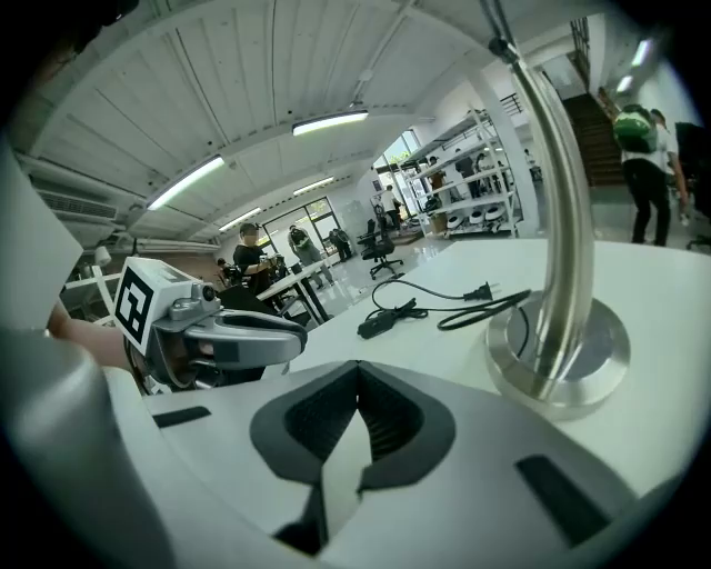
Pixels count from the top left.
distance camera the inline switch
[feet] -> 0.9
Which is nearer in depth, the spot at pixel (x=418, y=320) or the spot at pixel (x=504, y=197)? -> spot at pixel (x=418, y=320)
